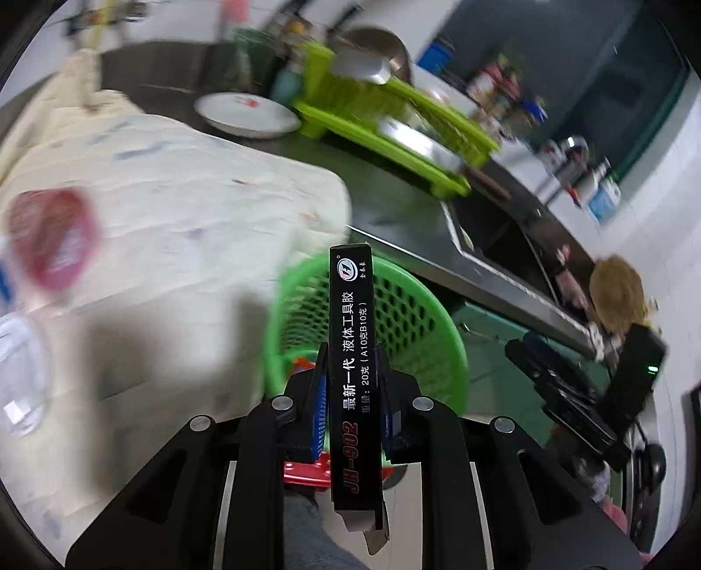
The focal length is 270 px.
The surface at (378, 51) has a depth from the camera of 339 mm.
Between the surface at (297, 136) and the surface at (149, 197), the object deeper in the scene is the surface at (297, 136).
Seen from the camera, the surface at (346, 104) lies further off than the surface at (217, 428) by about 336 mm.
Of the surface at (506, 122) and the surface at (159, 210), the one sitting further away is the surface at (506, 122).
Going straight from the surface at (506, 122) to the surface at (149, 197) covers 936 mm.
Measured in 3D, the distance from the surface at (346, 104) to the surface at (378, 51) is 122 mm.
A string stretched from the surface at (217, 428) to the surface at (297, 136) would measure 491 mm.
